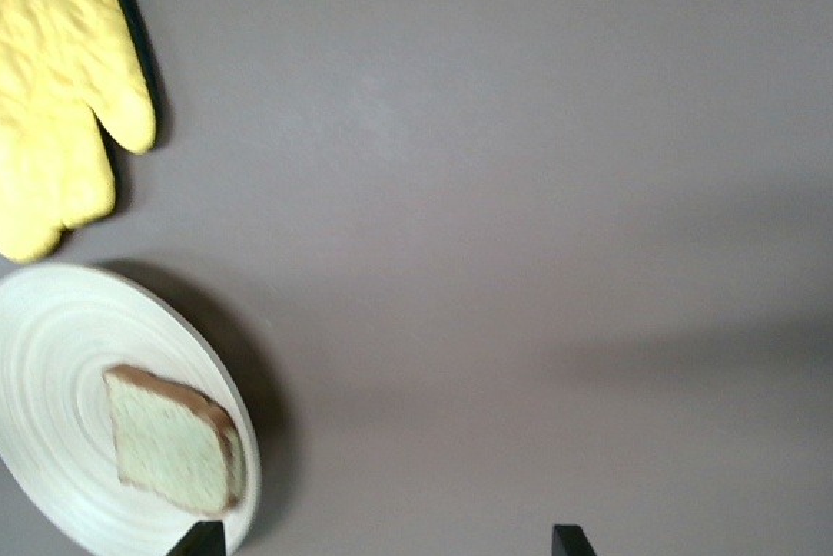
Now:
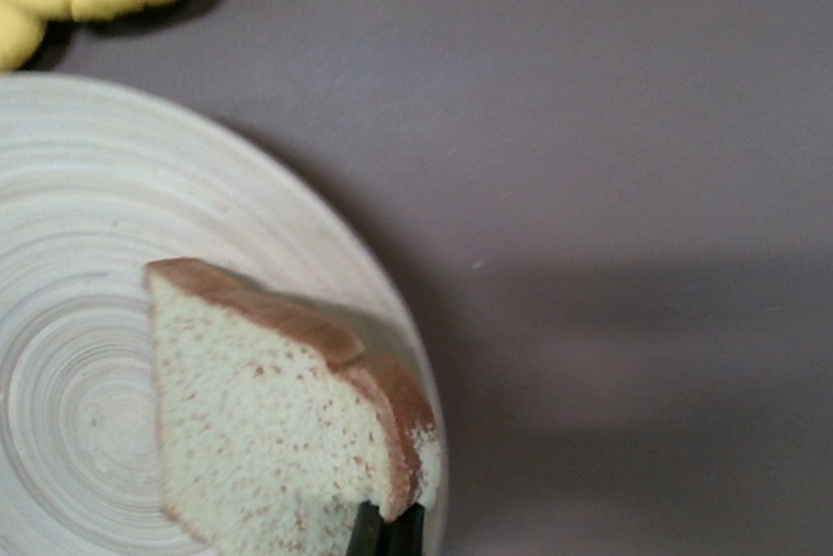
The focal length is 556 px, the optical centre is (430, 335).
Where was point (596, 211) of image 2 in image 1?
[315, 294]
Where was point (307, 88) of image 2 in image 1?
[173, 244]
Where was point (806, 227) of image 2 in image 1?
[418, 294]
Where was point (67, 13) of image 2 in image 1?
[64, 225]
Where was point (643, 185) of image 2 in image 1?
[334, 279]
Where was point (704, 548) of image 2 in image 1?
[417, 472]
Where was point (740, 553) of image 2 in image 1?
[437, 475]
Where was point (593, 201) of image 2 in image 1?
[312, 289]
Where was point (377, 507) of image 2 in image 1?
on the gripper
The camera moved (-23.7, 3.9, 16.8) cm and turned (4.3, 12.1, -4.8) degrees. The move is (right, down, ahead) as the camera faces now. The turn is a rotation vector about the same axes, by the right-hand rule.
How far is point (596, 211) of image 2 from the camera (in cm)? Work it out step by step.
In image 1: (315, 294)
Lens distortion: small
With the camera's turn undone = (315, 294) rotated by (-4.3, -12.1, 4.8) degrees = (188, 319)
Shift in x = 188 - 596 = -408 px
Pixels from centre = 188 - 430 = -242 px
Depth = (focal length × move right - pixels from centre × move ahead) / shift = (556 × (-23.7) - (-242) × 16.8) / (-408) = (-13177.2 - (-4065.6)) / (-408) = -9111.6 / (-408) = 22.3 cm
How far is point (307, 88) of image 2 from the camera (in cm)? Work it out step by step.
In image 1: (173, 244)
Lens distortion: small
With the camera's turn undone = (173, 244) rotated by (-4.3, -12.1, 4.8) degrees = (25, 248)
Shift in x = 25 - 307 = -282 px
Pixels from centre = 25 - 430 = -405 px
Depth = (focal length × move right - pixels from centre × move ahead) / shift = (556 × (-23.7) - (-405) × 16.8) / (-282) = (-13177.2 - (-6804)) / (-282) = -6373.2 / (-282) = 22.6 cm
